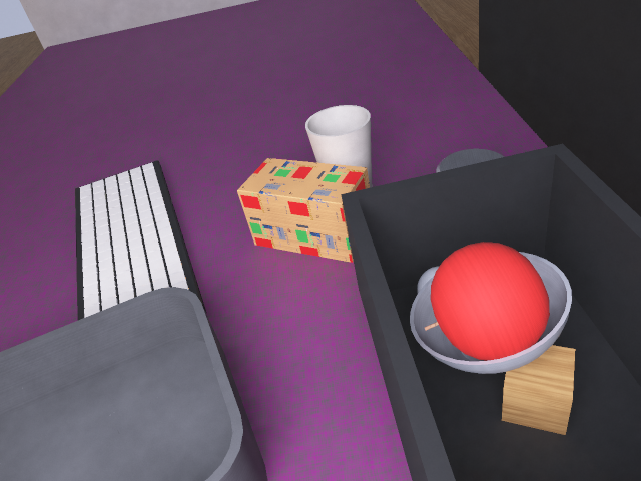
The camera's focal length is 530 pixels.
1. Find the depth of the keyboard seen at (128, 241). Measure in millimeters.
It's roughly 655 millimeters from the lens.
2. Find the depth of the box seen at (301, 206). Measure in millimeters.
It's roughly 553 millimeters from the lens.
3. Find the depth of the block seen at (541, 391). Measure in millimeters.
It's roughly 366 millimeters from the lens.
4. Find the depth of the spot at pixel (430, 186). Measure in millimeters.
It's roughly 458 millimeters from the lens.
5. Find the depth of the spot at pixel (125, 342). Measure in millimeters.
It's roughly 502 millimeters from the lens.
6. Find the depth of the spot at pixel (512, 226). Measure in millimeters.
It's roughly 499 millimeters from the lens.
